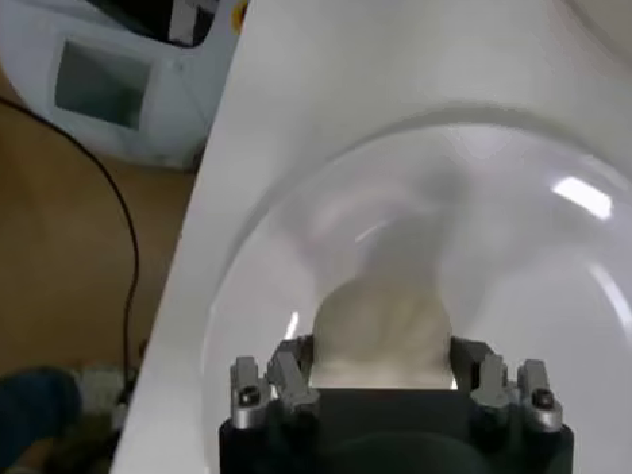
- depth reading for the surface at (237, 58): 30.0 centimetres
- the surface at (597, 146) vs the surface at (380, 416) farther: the surface at (597, 146)
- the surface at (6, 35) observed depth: 87.4 centimetres
